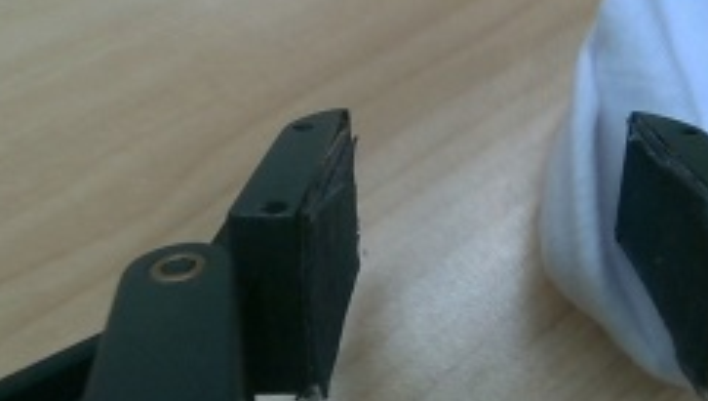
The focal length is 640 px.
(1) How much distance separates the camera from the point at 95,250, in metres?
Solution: 0.140
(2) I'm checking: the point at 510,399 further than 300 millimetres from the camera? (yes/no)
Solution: no
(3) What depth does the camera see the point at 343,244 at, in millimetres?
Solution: 99
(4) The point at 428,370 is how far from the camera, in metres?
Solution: 0.120
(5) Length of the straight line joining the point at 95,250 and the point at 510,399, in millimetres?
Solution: 89
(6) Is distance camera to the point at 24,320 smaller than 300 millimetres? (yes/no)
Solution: yes
